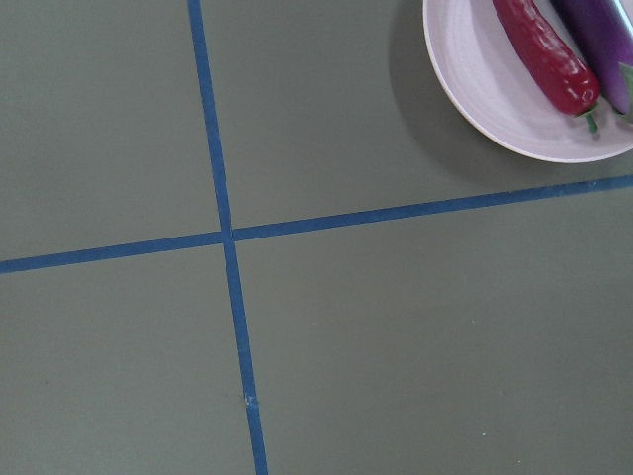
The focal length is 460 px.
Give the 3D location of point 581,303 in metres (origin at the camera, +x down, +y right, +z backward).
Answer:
(0.053, 0.221, -0.385)

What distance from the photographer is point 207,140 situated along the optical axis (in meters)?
0.370

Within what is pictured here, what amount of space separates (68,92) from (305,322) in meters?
0.264

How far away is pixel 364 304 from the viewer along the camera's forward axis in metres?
0.378

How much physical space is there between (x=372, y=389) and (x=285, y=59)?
0.278m

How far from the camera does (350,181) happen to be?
0.375 metres

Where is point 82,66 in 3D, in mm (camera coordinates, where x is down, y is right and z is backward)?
(-138, -187, -365)

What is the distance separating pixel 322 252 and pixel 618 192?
0.828ft

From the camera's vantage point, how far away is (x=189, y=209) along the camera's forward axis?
371 mm

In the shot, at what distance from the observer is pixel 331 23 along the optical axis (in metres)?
0.372

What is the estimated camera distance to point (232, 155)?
14.62 inches

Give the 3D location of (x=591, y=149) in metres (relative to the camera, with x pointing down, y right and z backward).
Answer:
(-0.070, 0.214, -0.357)

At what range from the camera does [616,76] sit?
341 millimetres

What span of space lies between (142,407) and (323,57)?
0.319m

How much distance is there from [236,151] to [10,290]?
0.213 meters

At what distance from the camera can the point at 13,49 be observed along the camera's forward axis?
363 millimetres

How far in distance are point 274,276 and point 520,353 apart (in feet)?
0.706

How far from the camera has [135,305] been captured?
371 millimetres
